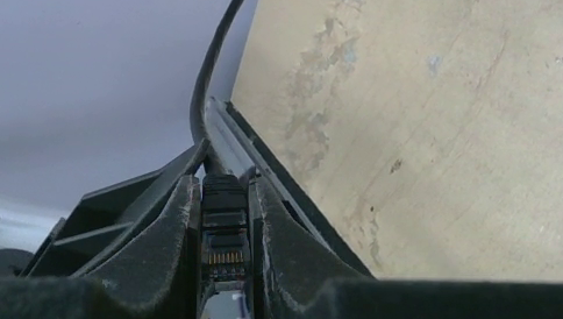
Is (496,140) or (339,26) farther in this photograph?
(339,26)

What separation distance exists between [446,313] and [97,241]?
17.2 cm

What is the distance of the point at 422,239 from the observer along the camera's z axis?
1.301 ft

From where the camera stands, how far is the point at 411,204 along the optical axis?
41.0 centimetres

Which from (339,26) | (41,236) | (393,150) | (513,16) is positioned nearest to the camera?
(513,16)

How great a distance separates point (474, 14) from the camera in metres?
0.367

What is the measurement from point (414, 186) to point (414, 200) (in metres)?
0.011

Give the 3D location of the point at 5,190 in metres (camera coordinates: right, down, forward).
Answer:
(-0.404, 0.046, 0.705)

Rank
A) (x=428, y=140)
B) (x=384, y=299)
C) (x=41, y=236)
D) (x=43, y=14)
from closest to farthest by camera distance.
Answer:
(x=384, y=299), (x=428, y=140), (x=41, y=236), (x=43, y=14)

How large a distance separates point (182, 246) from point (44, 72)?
2.103 ft

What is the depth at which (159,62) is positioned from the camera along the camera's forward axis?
2.283ft

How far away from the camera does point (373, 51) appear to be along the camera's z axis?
45.9 centimetres

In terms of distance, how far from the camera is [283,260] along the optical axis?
83 millimetres

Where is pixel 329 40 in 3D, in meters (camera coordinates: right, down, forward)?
(0.048, -0.122, 0.519)

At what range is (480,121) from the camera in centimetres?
35.8

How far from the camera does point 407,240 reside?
411mm

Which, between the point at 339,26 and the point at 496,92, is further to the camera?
the point at 339,26

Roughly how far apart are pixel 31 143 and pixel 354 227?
47.7 cm

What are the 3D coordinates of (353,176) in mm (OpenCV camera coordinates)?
(64, 15, 473)

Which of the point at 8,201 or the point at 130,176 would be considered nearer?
the point at 8,201

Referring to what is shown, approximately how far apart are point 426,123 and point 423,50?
0.059 meters

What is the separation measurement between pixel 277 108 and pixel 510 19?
30.6 centimetres

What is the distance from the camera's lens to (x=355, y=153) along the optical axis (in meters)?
0.473
